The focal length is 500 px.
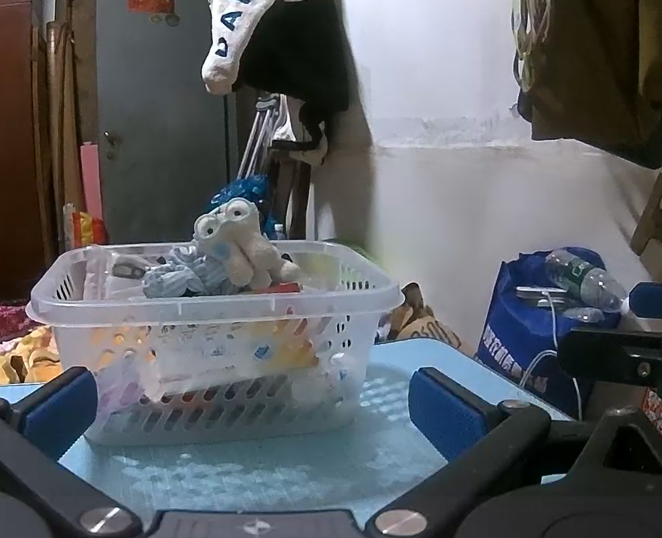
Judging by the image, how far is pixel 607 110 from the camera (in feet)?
1.841

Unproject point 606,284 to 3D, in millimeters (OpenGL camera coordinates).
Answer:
(461, -27, -741)

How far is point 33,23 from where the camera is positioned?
1.947 m

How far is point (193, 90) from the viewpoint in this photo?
2.634m

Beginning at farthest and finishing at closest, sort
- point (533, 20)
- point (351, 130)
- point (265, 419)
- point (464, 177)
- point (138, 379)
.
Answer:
point (351, 130) > point (464, 177) > point (533, 20) > point (265, 419) > point (138, 379)

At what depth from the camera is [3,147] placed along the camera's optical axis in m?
1.963

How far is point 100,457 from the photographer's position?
0.339m

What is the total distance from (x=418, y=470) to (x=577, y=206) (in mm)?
677

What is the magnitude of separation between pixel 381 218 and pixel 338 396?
108.3cm

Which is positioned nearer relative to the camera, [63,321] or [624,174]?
[63,321]

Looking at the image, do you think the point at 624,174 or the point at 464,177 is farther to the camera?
the point at 464,177

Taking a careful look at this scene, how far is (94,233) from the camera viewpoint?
2.434m

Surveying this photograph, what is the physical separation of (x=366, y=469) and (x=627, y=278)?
644mm

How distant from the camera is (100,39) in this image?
230.1cm

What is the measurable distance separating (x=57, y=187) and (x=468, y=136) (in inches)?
85.28

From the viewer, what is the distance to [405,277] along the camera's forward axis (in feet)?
4.510

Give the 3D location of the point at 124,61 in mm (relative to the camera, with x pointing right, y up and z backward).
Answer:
(-1097, 1144, -2397)

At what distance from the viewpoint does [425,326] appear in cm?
125.1

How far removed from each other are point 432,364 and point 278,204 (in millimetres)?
1461

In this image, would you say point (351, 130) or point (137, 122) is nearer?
point (351, 130)

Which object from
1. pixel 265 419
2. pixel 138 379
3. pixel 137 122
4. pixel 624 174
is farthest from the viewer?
pixel 137 122

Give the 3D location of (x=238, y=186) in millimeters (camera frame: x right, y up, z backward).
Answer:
(-357, 321, -1908)

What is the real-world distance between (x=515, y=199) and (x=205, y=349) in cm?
81.6
